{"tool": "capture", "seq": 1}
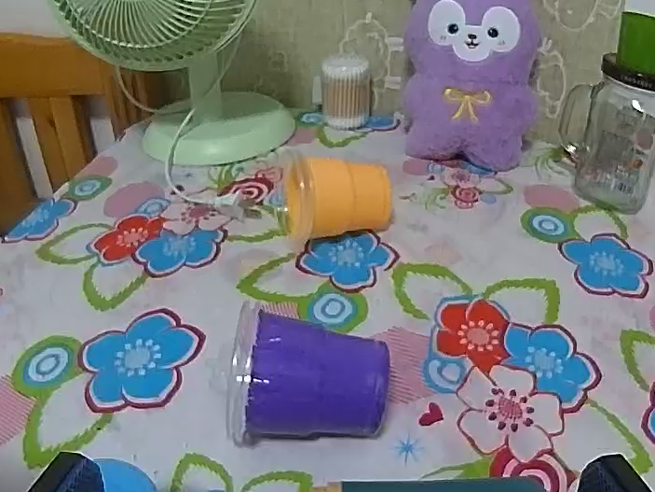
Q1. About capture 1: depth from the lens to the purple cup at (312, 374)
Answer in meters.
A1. around 0.283 meters

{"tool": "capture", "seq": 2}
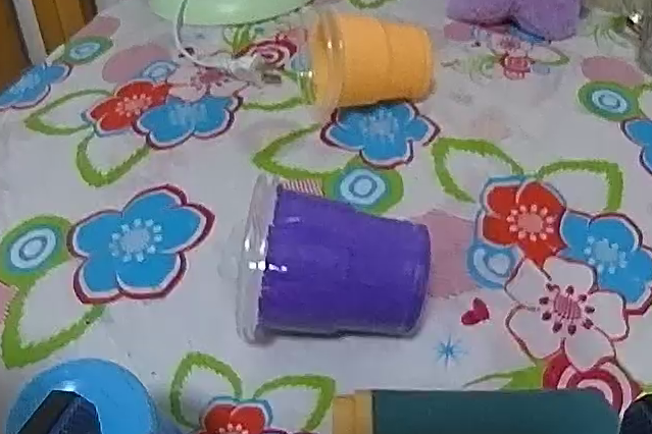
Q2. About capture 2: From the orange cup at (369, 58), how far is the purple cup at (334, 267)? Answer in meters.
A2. around 0.186 meters

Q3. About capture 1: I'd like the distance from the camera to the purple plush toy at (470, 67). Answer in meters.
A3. around 0.512 meters

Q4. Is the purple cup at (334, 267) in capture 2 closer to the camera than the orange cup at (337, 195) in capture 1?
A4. yes

